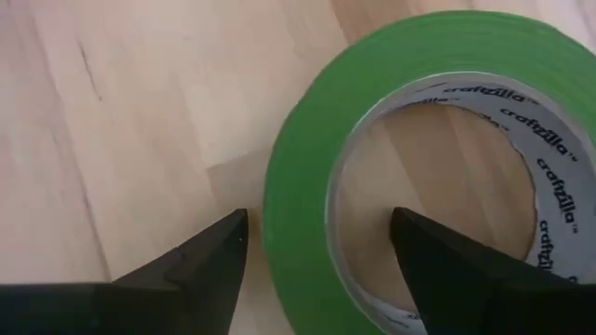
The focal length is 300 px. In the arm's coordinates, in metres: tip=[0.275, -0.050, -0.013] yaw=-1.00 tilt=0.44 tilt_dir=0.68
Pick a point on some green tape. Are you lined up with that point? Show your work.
Green tape: at (504, 45)
Going straight down, the gripper lands at: (324, 221)
Gap right in the picture ≈ 0.053 m
Gap up in the picture ≈ 0.055 m
Picture right, in the arm's axes = (cos(yaw), sin(yaw)) = (cos(-1.00), sin(-1.00)) = (0.540, -0.841)
Picture up, in the arm's axes = (-sin(yaw), cos(yaw)) = (0.841, 0.540)
Move = gap right × picture right + gap up × picture up = 0.053 × (0.540, -0.841) + 0.055 × (0.841, 0.540) = (0.075, -0.015) m
New position = tip + move = (0.275, -0.050) + (0.075, -0.015) = (0.350, -0.065) m
Length of the move = √(0.075² + (-0.015)²) = 0.076 m
Lined up (within 0.02 m)? 0.076 ≥ 0.02, so no
